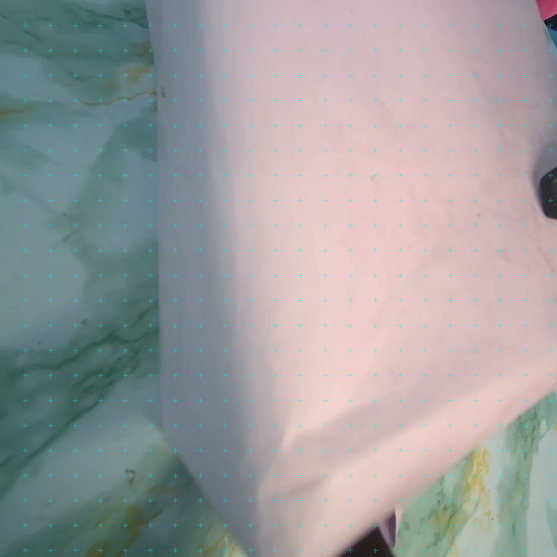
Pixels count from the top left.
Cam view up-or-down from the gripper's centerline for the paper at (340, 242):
Up.
